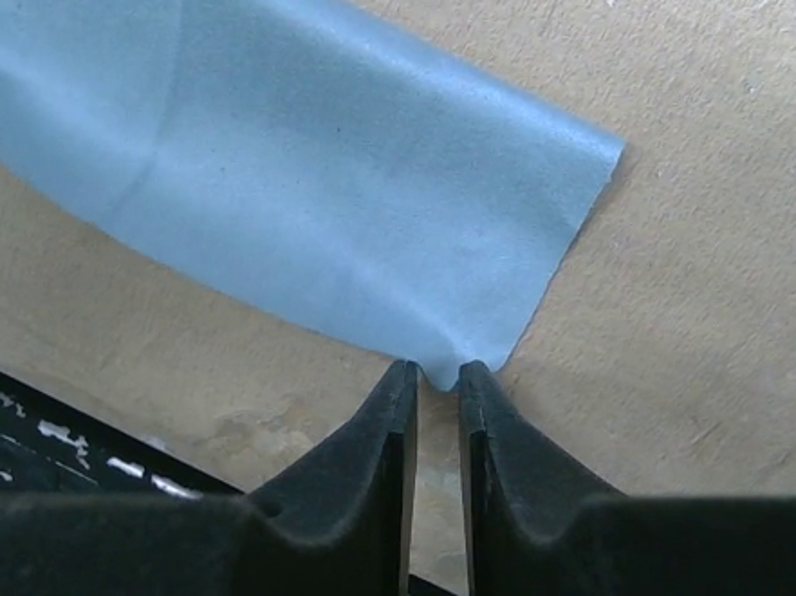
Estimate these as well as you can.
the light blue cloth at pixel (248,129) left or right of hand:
Left
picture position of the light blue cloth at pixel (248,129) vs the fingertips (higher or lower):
Higher
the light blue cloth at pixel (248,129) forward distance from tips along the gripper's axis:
4 cm
